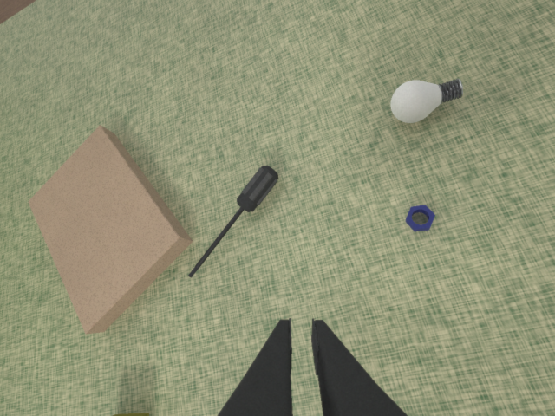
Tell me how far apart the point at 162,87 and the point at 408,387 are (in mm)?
356

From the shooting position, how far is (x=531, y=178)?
0.200 m

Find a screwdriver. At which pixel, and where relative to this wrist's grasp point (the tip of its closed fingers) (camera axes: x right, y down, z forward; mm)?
(246, 203), offset (-36, -60, 105)

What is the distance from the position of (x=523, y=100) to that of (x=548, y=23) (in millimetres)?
64

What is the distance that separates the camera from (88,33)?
424 mm

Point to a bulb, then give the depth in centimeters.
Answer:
(422, 98), 21.0 centimeters

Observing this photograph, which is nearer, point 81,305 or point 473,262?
point 473,262

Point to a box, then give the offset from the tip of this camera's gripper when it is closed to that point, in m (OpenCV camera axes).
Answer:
(106, 230), offset (-0.170, -0.035, 0.144)

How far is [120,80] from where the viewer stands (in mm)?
371

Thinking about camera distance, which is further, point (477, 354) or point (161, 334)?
point (161, 334)

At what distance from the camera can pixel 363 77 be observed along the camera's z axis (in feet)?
0.856

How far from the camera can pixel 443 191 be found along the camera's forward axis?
0.215m

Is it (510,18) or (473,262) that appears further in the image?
(510,18)

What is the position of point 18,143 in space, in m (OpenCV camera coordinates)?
(-0.344, -0.086, 0.408)

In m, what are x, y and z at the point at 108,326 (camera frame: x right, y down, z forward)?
(-0.152, 0.107, 0.278)

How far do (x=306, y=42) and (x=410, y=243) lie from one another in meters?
0.208

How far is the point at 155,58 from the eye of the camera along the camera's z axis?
1.183 feet

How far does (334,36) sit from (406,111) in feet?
0.386

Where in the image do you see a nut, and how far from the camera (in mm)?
[421,210], 210 mm

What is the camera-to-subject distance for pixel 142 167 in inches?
12.58

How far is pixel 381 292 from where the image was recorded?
0.211m
